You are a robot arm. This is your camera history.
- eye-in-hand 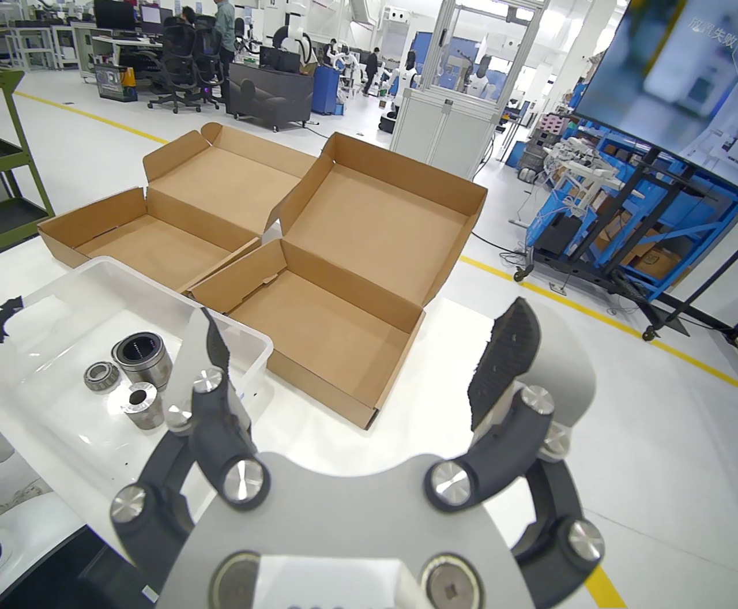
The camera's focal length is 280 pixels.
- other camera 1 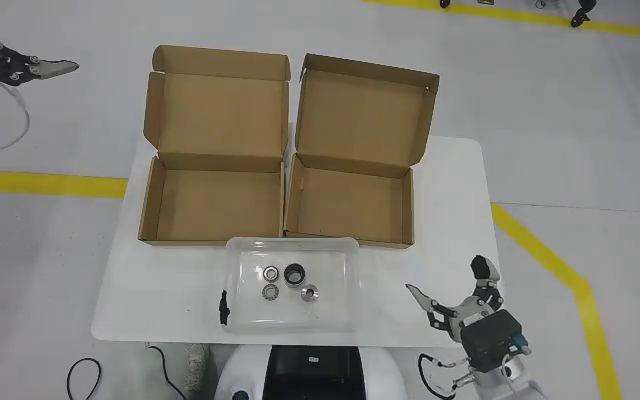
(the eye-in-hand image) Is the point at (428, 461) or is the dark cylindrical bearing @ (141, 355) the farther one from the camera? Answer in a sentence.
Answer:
It's the dark cylindrical bearing @ (141, 355).
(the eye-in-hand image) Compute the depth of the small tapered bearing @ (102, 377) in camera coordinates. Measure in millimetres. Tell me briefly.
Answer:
342 mm from the camera.
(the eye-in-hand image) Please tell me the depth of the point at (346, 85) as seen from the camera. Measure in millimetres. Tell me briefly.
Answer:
4680 mm or so.
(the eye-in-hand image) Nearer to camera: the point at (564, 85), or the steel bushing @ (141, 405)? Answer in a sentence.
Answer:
The steel bushing @ (141, 405) is closer.
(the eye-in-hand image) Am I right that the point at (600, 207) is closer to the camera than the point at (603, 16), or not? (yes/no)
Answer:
yes
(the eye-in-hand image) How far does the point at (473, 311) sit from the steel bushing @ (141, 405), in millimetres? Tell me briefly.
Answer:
Estimated: 576 mm.
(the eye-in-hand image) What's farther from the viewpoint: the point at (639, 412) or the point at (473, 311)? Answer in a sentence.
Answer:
The point at (639, 412) is deeper.
